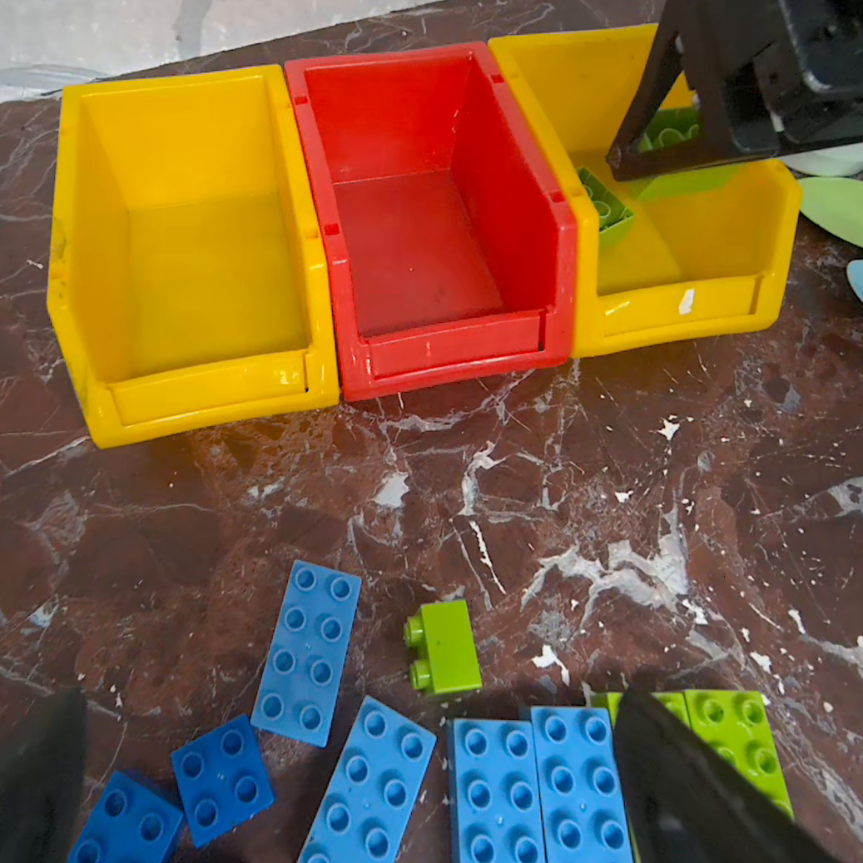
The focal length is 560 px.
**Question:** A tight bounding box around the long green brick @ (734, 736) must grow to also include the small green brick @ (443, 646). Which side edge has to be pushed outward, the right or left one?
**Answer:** Left.

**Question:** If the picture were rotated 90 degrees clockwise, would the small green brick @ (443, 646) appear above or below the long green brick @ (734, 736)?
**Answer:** Above.

